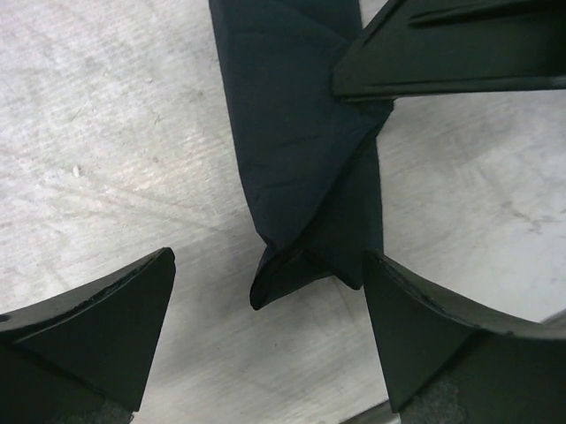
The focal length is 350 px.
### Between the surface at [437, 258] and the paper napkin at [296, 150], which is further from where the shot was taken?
The surface at [437, 258]

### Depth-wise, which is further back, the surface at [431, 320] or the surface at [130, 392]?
The surface at [130, 392]

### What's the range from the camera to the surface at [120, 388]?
Approx. 4.0 inches

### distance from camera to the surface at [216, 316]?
Approx. 7.2 inches

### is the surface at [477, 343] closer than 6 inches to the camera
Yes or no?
Yes

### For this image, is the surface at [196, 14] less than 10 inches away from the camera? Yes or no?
Yes

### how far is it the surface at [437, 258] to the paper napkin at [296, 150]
Approx. 4.0 inches

